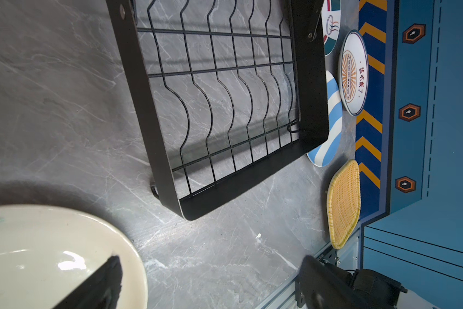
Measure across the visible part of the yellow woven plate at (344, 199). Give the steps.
Actual size ≈ 20.8 cm
Edge pixels: (343, 165), (343, 245)
Apparent size = 245 − 165 = 80 px
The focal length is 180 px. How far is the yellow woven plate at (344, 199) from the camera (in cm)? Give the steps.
Depth = focal length × actual size / apparent size = 180 × 20.8 / 80 = 46.8 cm
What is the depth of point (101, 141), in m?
0.177
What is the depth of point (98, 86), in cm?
17.2
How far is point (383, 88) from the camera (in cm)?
56.0
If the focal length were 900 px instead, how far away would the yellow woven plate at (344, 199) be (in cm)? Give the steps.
Depth = focal length × actual size / apparent size = 900 × 20.8 / 80 = 234.0 cm
